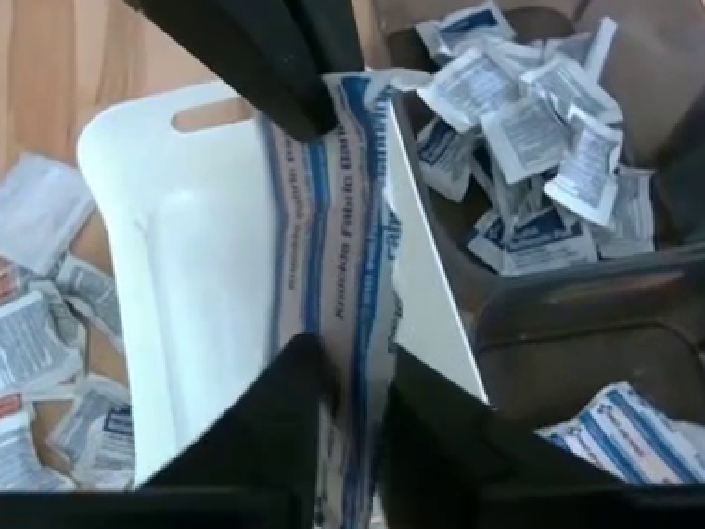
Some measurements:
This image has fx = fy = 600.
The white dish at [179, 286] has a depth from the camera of 316 millimeters.
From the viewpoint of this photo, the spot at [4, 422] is 286 millimeters away.
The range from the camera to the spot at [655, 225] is 323 millimeters.
